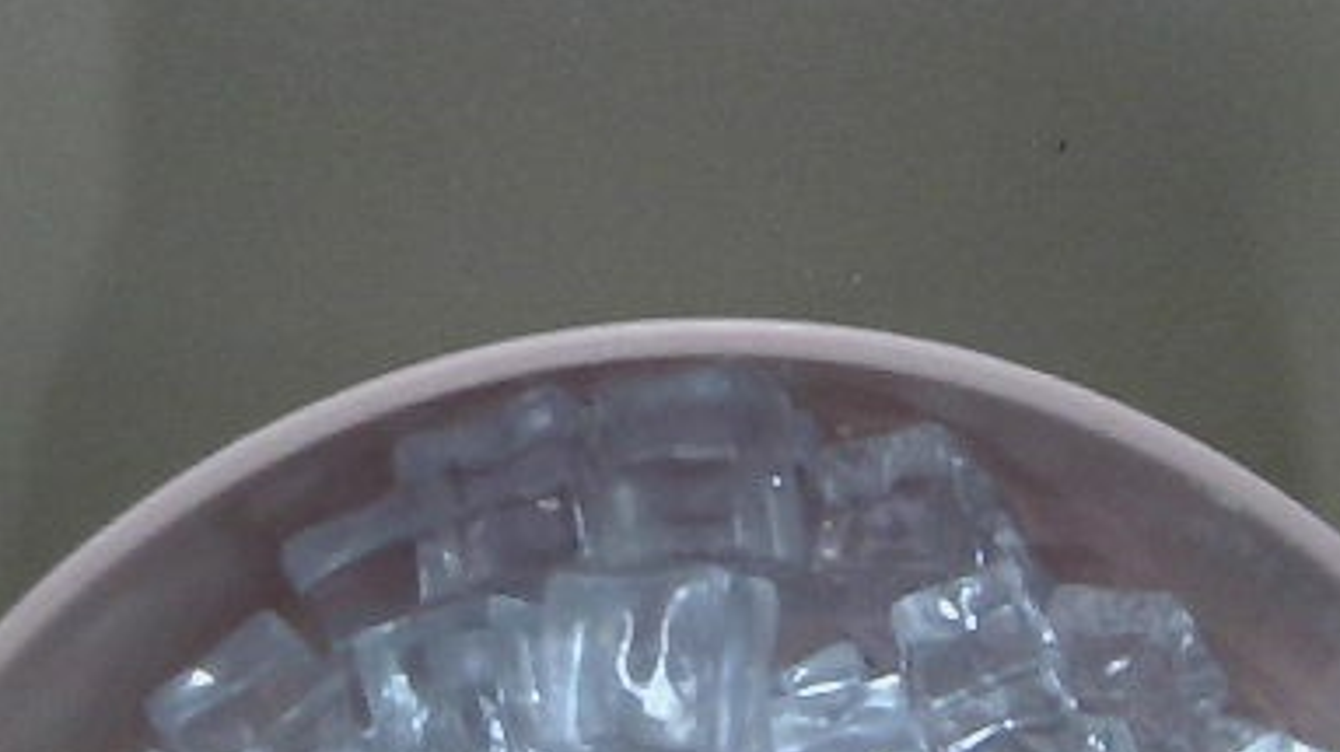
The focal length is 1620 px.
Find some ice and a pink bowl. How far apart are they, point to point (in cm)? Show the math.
Ice: at (652, 655), depth ~ 19.9 cm
Pink bowl: at (1331, 648), depth ~ 17.9 cm
Difference in the image plane ~ 7.4 cm
Depth difference = 19.9 - 17.9 = 2.0 cm
Distance = sqrt(difference in the image plane**2 + depth difference**2) = sqrt(7.4**2 + 2.0**2) = 7.7 cm
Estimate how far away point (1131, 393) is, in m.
0.259
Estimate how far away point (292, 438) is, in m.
0.164
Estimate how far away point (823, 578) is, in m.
0.204
